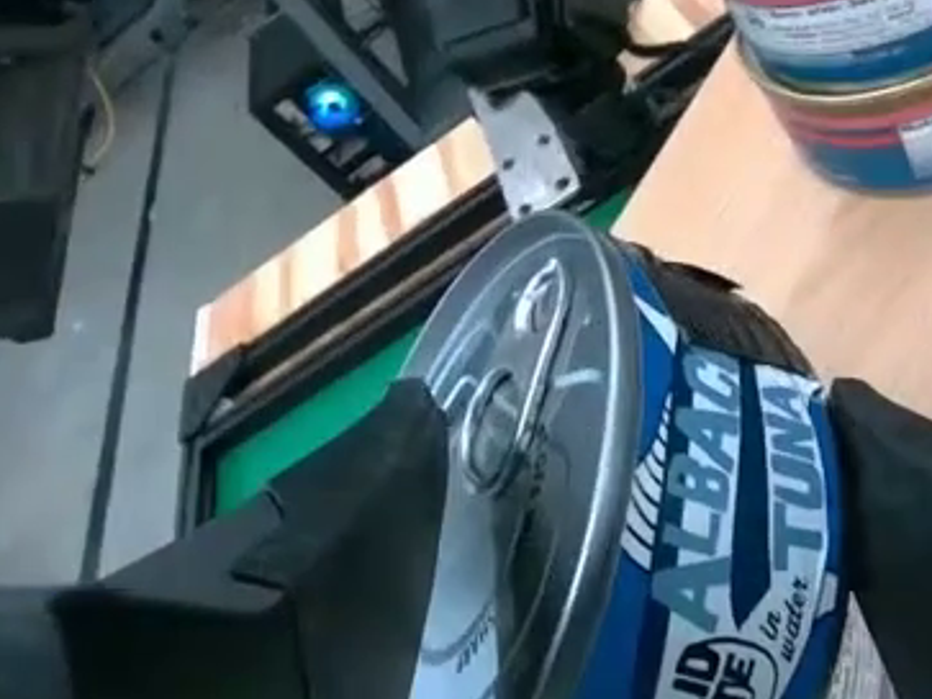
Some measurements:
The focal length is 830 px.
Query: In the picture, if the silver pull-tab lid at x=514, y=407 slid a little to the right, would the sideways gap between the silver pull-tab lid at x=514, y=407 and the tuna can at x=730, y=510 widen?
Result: no
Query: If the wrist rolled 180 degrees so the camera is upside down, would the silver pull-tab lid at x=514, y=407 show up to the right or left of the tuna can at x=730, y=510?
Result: right
